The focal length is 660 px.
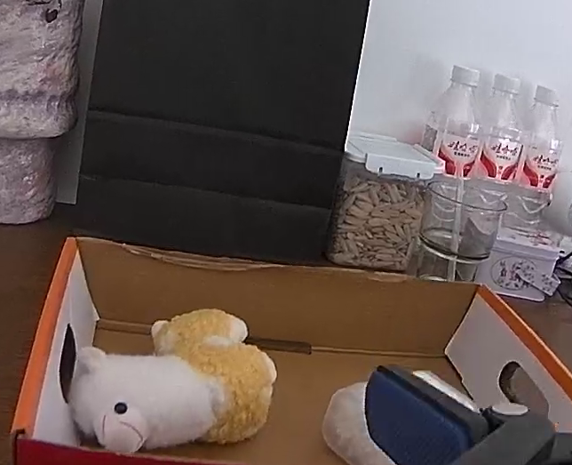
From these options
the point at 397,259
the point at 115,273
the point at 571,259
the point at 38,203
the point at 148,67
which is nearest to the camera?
the point at 115,273

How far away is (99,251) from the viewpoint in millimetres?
465

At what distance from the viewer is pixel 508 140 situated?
77.4 cm

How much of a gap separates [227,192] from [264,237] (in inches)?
2.40

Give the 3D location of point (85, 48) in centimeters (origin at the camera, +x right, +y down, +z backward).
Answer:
(-20.7, -19.5, -65.8)

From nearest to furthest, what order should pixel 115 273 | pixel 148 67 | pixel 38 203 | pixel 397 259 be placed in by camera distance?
pixel 115 273 < pixel 148 67 < pixel 38 203 < pixel 397 259

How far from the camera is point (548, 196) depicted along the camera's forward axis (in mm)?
803

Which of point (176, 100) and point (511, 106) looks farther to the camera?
point (511, 106)

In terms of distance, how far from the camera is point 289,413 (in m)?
0.441

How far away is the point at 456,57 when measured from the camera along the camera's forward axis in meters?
0.773

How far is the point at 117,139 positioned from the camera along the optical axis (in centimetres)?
62.2

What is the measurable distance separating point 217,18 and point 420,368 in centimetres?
36.6

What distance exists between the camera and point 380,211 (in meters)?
0.699

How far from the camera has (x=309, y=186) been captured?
0.670 metres

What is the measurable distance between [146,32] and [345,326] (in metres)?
0.325

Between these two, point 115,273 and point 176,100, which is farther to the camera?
point 176,100

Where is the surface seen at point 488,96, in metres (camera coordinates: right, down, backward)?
(0.249, -0.160, -0.769)

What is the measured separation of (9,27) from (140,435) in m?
0.413

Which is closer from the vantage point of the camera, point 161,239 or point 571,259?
point 161,239

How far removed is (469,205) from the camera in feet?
2.329

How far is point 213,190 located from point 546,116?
438mm

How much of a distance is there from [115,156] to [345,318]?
0.907ft

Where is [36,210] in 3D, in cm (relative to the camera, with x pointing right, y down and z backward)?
(-25.7, -2.2, -65.5)
